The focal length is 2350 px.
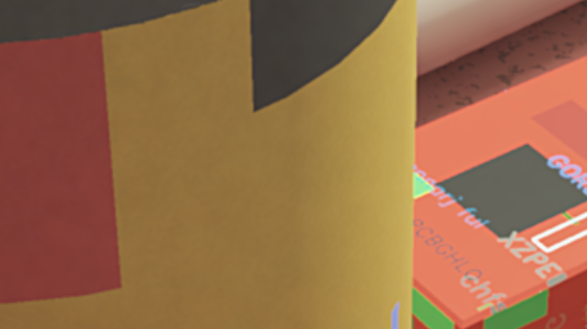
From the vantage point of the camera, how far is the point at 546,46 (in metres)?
0.485

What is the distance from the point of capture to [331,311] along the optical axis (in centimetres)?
25.2

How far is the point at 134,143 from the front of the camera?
8.75 inches

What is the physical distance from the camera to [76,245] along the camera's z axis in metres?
0.227

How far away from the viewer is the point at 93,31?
21.4 cm
